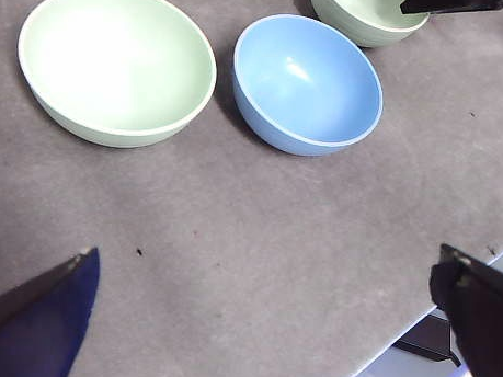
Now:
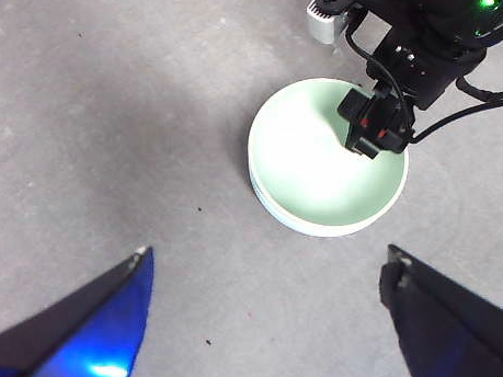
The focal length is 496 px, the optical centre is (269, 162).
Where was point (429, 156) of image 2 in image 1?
[396, 129]
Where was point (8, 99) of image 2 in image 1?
out of view
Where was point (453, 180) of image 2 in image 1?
[417, 156]
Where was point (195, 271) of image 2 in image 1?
[139, 171]
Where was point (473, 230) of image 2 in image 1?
[433, 206]
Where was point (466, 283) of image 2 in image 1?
[424, 253]
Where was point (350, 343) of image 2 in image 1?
[304, 287]
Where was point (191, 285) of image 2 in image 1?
[130, 185]
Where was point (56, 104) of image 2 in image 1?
out of view
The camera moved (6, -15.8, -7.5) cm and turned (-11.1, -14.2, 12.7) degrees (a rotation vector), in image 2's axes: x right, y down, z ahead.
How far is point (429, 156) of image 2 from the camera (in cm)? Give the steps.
In image 1: (396, 129)
Lens distortion: small
With the camera's turn undone = (396, 129) rotated by (11.1, 14.2, -12.7) degrees = (523, -25)
Parallax in y = -25 - 156 = -181 px
Pixels from centre = -25 - 162 = -187 px
Depth = (focal length * move down - pixels from centre * move ahead) / parallax = (496 * (-15.8) - (-187) * (-7.5)) / (-181) = (-7836.8 - 1402.5) / (-181) = -9239.3 / (-181) = 51.0 cm
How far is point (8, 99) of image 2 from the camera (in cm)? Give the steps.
In image 1: out of view, so can't triangulate
Depth by eye ~ 52.2 cm
